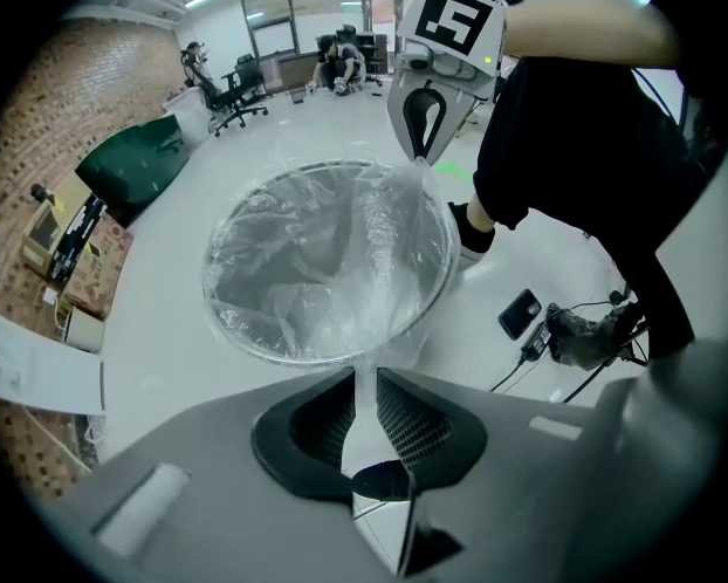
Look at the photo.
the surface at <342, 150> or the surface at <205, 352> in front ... the surface at <205, 352>
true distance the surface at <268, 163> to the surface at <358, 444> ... 124.0 cm
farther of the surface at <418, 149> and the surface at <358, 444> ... the surface at <358, 444>
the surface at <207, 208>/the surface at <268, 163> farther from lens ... the surface at <268, 163>
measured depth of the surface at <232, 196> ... 66.7 cm
